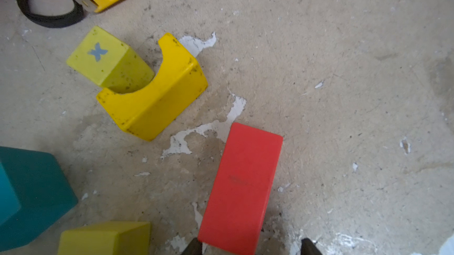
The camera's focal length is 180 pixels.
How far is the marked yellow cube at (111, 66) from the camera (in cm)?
10.2
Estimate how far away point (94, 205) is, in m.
0.121
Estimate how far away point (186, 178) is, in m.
0.122
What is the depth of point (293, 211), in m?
0.116
